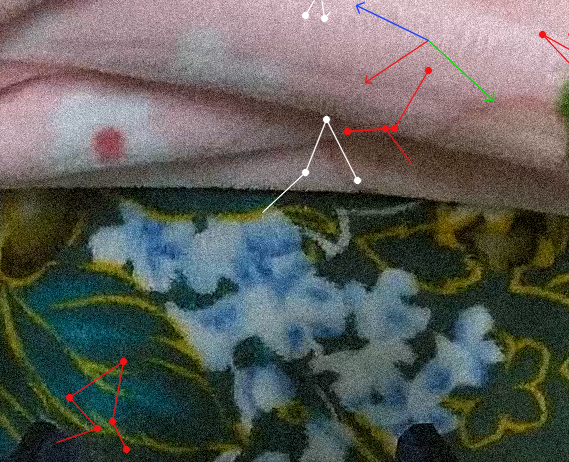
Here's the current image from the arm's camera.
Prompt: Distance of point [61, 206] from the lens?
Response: about 16.4 centimeters

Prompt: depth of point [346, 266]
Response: about 16.3 centimeters

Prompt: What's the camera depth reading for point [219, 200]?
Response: about 16.3 centimeters

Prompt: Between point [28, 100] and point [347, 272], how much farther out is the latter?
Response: about 3.3 centimeters

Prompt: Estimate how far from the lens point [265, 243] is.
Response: about 16.3 centimeters

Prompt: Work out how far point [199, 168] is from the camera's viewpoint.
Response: about 15.2 centimeters

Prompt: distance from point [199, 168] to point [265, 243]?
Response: about 3.1 centimeters

